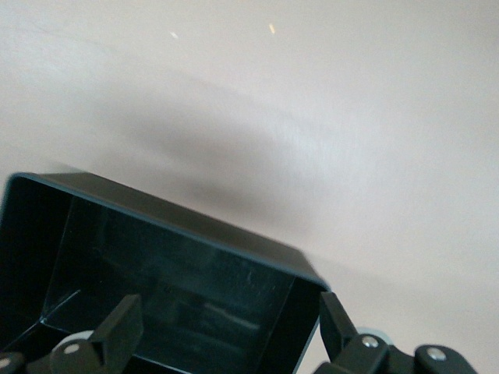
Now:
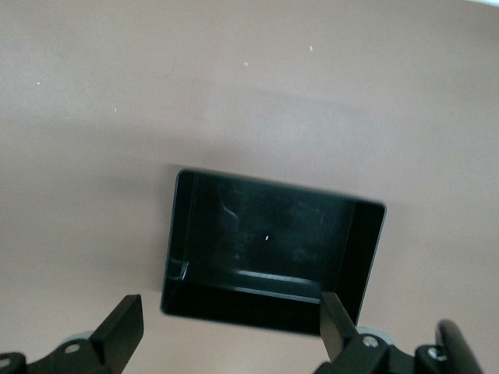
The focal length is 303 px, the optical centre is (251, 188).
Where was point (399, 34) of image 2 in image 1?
[404, 31]
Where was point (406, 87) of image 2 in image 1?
[402, 110]
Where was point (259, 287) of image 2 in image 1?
[149, 350]
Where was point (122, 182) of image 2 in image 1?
out of view
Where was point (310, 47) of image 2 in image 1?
[270, 27]
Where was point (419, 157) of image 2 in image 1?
[404, 215]
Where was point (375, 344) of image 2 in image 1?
on the gripper
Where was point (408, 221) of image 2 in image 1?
[372, 302]
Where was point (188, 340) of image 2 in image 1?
out of view
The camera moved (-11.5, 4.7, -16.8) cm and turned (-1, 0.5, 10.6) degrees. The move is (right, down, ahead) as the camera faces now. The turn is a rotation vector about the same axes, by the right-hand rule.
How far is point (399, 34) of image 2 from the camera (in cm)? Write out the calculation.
Match in image 1: (404, 31)
Lens distortion: small
With the camera's turn undone = (404, 31) rotated by (1, -0.5, -10.6) degrees = (370, -1)
Parallax in y = -1 - 34 = -35 px
Pixels from centre = -1 - 188 = -189 px
Depth = (focal length * move down - pixels from centre * move ahead) / parallax = (303 * 4.7 - (-189) * (-16.8)) / (-35) = (1424.1 - 3175.2) / (-35) = -1751.1 / (-35) = 50.0 cm
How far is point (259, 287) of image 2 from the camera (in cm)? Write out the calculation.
Match in image 1: (149, 350)
Lens distortion: small
With the camera's turn undone = (149, 350) rotated by (1, -0.5, -10.6) degrees = (178, 360)
Parallax in x = 178 - 259 = -81 px
Pixels from centre = 178 - 251 = -73 px
Depth = (focal length * move right - pixels from centre * move ahead) / parallax = (303 * (-11.5) - (-73) * (-16.8)) / (-81) = (-3484.5 - 1226.4) / (-81) = -4710.9 / (-81) = 58.2 cm
